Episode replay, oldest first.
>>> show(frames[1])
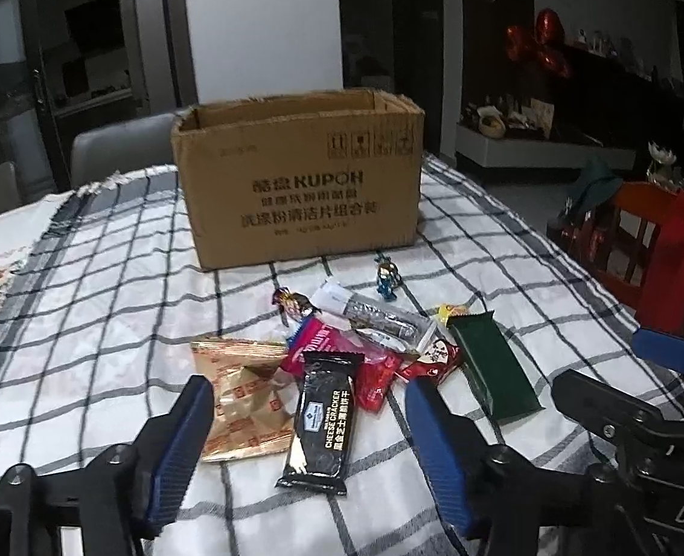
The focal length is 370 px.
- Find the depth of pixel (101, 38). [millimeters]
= 2431
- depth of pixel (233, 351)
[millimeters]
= 230
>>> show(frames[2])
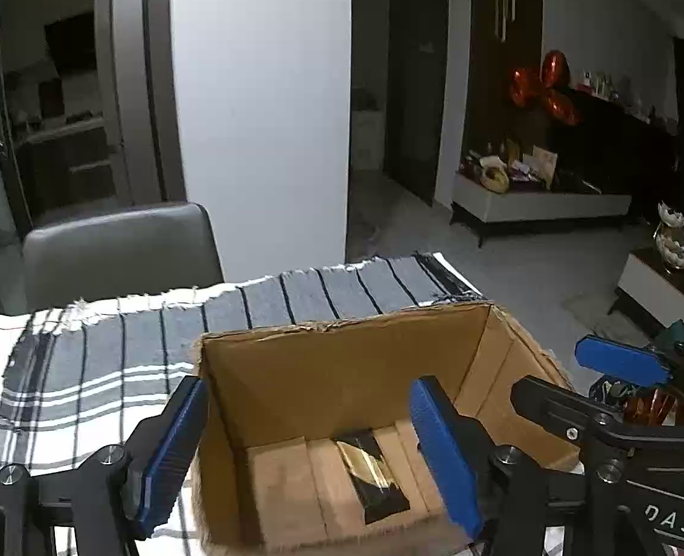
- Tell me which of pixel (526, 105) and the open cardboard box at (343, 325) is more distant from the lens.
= pixel (526, 105)
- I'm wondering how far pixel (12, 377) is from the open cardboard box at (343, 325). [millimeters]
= 461
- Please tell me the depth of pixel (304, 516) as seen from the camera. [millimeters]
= 257
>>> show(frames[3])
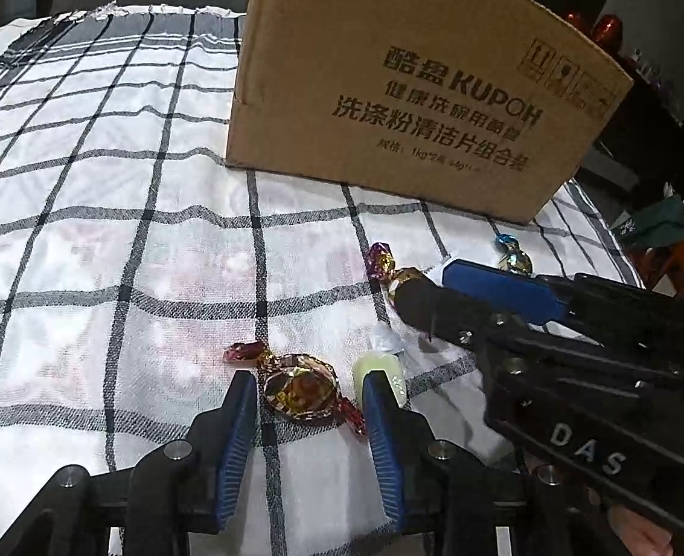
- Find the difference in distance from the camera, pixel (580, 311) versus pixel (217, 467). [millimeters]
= 61
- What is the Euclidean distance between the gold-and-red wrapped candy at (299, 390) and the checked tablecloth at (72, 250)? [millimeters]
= 123
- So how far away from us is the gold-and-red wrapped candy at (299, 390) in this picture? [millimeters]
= 118
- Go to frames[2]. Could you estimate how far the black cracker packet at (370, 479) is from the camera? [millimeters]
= 285
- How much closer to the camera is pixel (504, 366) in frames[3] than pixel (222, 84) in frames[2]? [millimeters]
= 942
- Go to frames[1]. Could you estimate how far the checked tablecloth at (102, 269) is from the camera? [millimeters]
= 381
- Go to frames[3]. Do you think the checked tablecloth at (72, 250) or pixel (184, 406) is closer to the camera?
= pixel (184, 406)
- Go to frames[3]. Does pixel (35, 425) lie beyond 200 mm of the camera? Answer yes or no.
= No
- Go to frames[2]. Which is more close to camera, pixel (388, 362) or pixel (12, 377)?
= pixel (388, 362)
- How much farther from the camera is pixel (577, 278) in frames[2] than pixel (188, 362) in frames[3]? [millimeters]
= 1890
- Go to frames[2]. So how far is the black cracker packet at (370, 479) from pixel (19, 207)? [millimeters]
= 1535
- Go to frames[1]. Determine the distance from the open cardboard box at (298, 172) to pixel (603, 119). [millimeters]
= 3412
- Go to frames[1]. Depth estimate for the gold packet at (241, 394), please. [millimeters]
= 210
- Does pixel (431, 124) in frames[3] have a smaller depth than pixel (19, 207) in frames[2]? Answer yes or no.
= Yes
